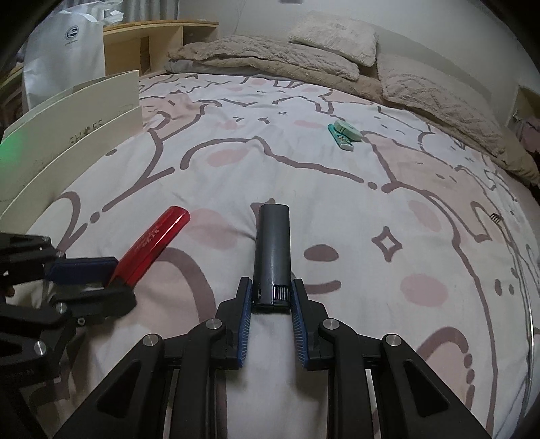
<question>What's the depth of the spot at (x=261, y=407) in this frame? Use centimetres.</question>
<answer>about 7.0 centimetres</answer>
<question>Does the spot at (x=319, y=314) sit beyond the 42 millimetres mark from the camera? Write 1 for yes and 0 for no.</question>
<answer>1</answer>
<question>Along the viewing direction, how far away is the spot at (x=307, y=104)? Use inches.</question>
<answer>about 15.1 inches</answer>
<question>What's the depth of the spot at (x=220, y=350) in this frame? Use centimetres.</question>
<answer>about 6.7 centimetres</answer>
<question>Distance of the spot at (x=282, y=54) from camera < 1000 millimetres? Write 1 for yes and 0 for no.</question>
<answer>1</answer>
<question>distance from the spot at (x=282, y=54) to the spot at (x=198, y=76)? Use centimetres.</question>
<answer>about 32.3 centimetres</answer>
